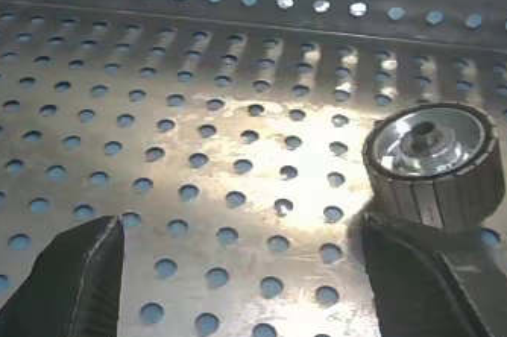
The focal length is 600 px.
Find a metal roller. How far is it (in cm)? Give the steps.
Pixel: (431, 155)
Edge pixels: (371, 177), (500, 159)
Size in the image = sqrt((500 - 371)**2 + (177 - 159)**2) = 130 px
True size ~ 3.3 cm
Depth = focal length * true size / size in the image = 600 * 3.3 / 130 = 15.2 cm
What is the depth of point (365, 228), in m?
0.12
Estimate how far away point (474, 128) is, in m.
0.16
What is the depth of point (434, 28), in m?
0.23
